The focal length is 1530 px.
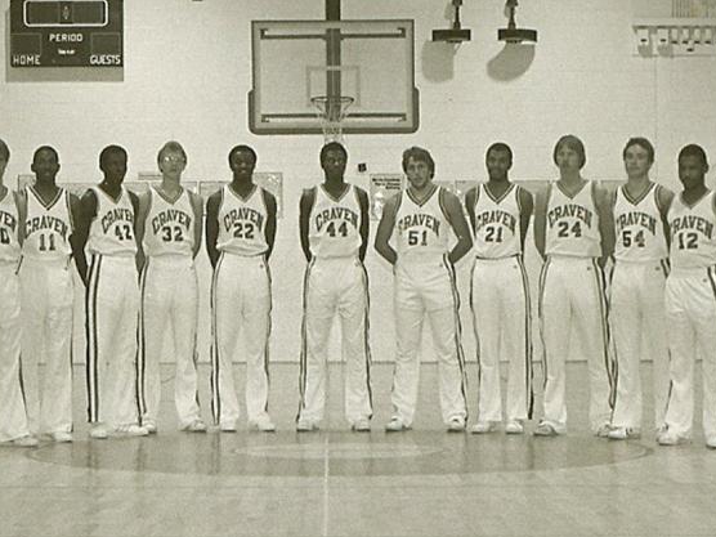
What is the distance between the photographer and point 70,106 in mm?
19396

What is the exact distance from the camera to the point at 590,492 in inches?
293

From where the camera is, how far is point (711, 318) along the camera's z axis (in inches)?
377

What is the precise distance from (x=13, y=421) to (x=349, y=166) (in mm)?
10070

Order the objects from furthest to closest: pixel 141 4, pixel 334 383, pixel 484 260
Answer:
pixel 141 4, pixel 334 383, pixel 484 260

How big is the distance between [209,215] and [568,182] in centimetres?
248

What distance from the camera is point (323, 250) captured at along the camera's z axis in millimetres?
10547

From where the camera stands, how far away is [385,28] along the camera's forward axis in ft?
54.7

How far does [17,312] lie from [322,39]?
7707 millimetres

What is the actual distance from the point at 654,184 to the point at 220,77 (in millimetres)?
10234

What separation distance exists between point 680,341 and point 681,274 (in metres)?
0.42

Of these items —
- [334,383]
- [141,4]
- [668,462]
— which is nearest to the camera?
[668,462]

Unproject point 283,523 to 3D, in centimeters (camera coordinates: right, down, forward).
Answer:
(-32, 109, 657)

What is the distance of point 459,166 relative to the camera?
19547 mm

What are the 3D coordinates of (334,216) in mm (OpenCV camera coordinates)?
(-163, -353, 10497)

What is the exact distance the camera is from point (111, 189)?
10351mm

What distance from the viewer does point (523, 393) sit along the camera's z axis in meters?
10.3

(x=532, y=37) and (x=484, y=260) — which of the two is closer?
(x=484, y=260)

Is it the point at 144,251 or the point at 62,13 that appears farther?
the point at 62,13

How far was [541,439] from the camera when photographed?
9.91 metres

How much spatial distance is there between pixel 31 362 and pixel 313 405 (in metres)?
1.92

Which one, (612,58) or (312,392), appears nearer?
(312,392)

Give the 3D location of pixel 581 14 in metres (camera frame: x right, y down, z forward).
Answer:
(2.85, -3.24, 19.54)
